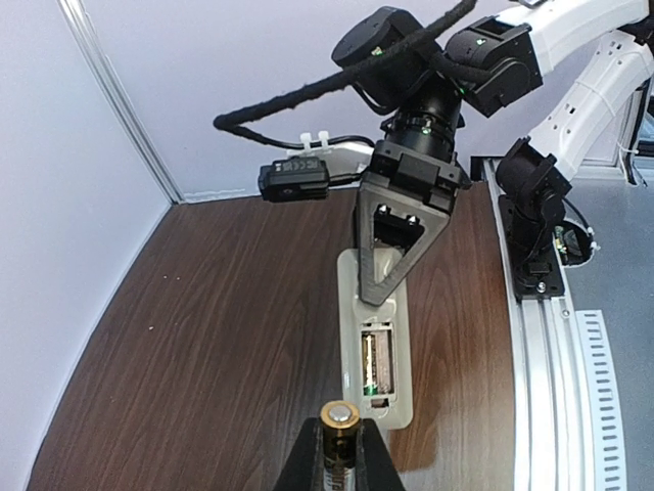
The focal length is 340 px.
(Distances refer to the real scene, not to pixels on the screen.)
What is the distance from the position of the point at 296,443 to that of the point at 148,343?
0.519 m

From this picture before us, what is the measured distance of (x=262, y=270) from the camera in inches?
21.16

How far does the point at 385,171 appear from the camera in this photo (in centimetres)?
23.3

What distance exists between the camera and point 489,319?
1.269 ft

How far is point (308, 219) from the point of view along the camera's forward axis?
0.594 meters

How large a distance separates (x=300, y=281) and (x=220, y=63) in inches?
16.91

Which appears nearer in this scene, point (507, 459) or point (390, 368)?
point (390, 368)

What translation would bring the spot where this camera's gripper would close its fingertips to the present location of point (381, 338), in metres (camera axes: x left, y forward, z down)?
(-0.030, 0.136, 0.003)

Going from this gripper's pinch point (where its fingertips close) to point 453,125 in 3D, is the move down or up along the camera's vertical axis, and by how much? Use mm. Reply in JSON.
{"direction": "up", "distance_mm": 164}

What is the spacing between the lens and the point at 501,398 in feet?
1.049

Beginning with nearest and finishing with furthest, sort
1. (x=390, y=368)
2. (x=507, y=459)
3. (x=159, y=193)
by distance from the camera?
(x=390, y=368) → (x=507, y=459) → (x=159, y=193)

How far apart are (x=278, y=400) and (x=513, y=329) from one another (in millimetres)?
294

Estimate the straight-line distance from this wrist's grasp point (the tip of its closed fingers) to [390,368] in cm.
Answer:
13.8

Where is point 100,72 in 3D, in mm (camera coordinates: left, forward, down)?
(516, 560, -403)

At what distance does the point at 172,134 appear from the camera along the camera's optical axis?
0.691 m

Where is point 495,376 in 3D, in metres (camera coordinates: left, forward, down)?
(-0.177, 0.338, 0.134)

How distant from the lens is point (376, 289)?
0.229m

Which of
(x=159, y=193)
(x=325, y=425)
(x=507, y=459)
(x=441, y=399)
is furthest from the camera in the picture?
(x=159, y=193)

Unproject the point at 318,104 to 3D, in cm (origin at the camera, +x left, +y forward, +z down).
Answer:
(3.1, 58.0, -27.2)

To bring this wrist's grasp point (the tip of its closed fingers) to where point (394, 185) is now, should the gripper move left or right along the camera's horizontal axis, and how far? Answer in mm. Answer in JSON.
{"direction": "right", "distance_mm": 40}

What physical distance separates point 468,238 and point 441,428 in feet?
0.904

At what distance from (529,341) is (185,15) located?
74.0 cm

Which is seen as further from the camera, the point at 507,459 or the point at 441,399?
the point at 441,399

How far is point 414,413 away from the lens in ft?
1.103

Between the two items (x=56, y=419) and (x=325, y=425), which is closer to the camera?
(x=325, y=425)

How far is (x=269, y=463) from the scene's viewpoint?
1.085 ft

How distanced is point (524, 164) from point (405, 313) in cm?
25.0
